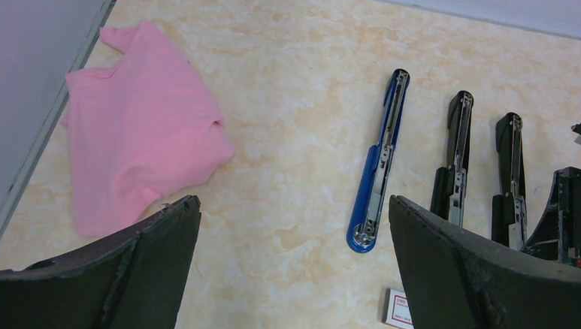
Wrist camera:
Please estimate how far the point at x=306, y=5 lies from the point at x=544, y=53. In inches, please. 18.0 in
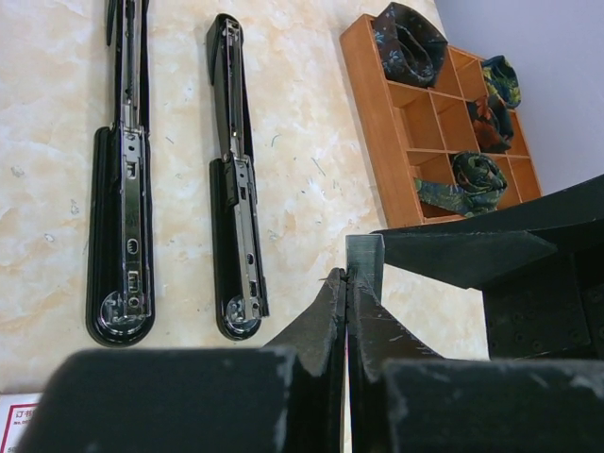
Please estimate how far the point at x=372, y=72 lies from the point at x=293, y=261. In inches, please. 9.8 in
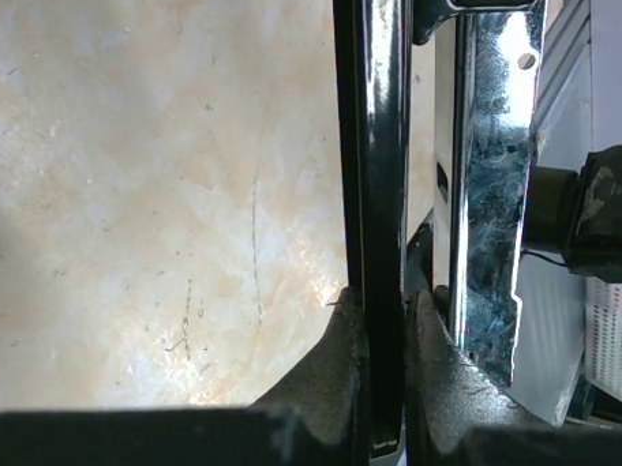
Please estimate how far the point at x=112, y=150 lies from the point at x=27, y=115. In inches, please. 1.1 in
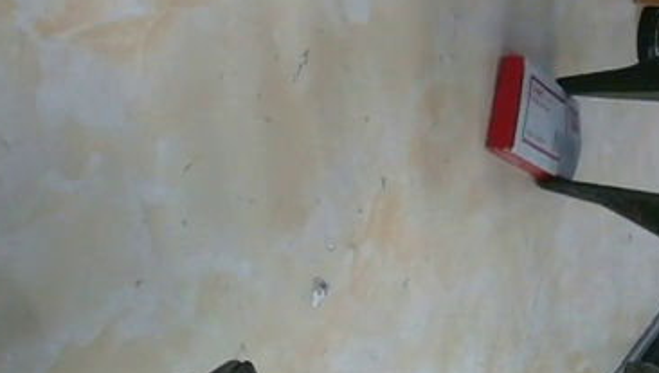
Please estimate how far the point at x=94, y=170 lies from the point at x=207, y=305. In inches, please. 1.8 in
